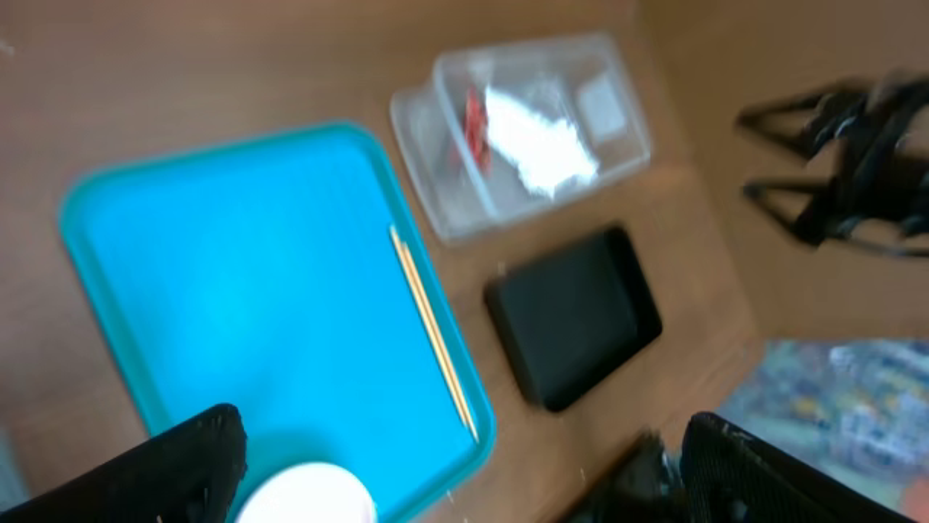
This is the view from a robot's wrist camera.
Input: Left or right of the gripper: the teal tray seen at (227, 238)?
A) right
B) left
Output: B
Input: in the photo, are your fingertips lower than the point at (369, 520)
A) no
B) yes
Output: A
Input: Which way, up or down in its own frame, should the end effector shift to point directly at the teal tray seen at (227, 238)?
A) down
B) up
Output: A
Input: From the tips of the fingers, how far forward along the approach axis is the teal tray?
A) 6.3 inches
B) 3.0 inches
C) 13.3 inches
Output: C
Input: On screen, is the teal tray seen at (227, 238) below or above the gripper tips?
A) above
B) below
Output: A
